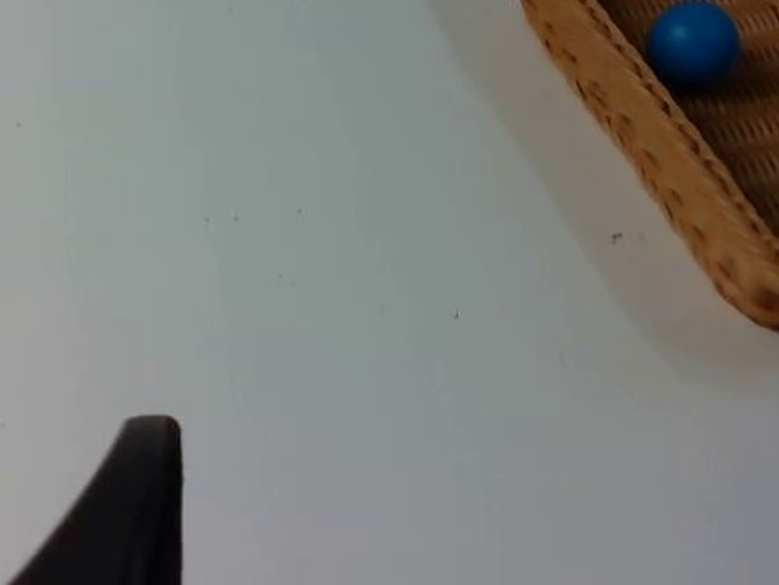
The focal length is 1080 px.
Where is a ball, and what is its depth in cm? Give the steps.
Position in the image: (693, 41)
Endpoints: (692, 0), (692, 88)
Size in the image = 88 - 0 = 88 px
True size: about 4.5 cm
Distance = focal length * true size / size in the image = 1080 * 4.5 / 88 = 55.2 cm
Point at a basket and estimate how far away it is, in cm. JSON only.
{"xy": [605, 92], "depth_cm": 52.9}
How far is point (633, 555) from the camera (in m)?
0.412
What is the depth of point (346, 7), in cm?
61.6
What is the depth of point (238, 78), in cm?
56.9
